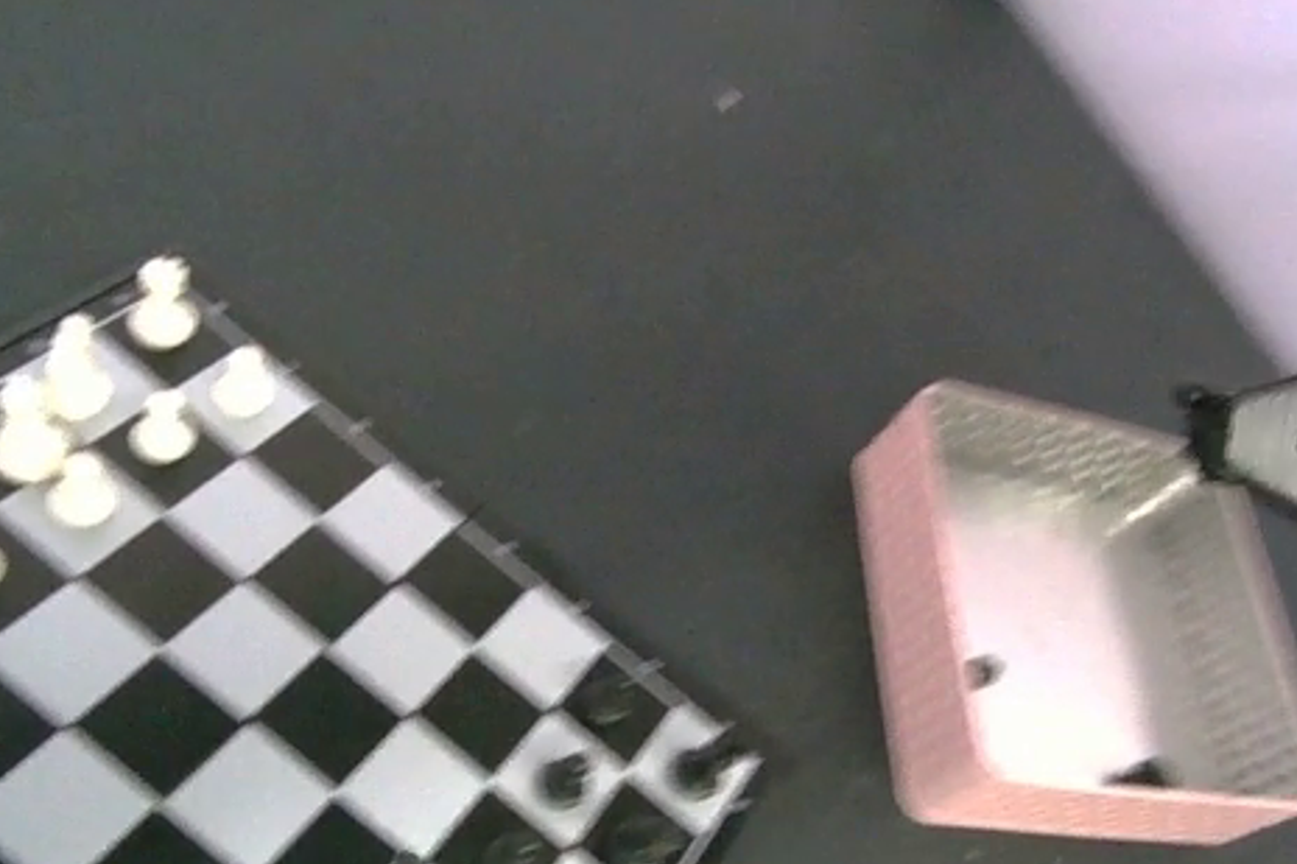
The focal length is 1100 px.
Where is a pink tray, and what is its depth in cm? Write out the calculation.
Position in the image: (1077, 619)
Edges: (1065, 409), (1122, 836)
Span in the image = √((1122 - 1065)² + (836 - 409)²) = 431 px
Physical span ≈ 18.4 cm
Distance = focal length × physical span / span in the image = 1100 × 18.4 / 431 = 47.0 cm
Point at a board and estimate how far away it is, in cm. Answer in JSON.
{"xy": [269, 680], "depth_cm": 31.7}
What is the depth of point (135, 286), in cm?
36.5
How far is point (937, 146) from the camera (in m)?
0.637
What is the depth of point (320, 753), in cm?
31.3
